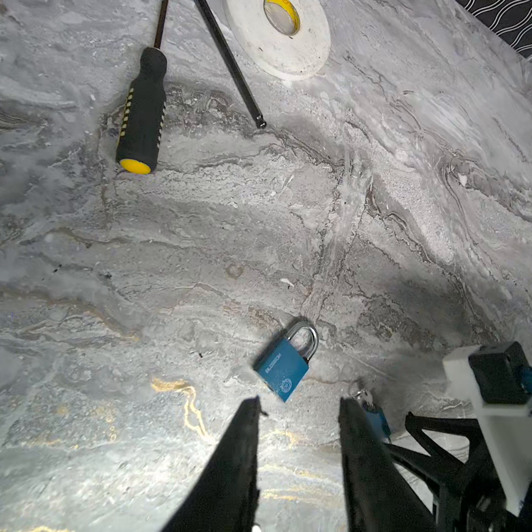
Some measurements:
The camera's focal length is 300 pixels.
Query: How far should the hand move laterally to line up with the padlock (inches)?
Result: Left by 0.5 inches.
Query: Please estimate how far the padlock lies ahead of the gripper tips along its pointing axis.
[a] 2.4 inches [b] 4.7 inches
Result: [b] 4.7 inches
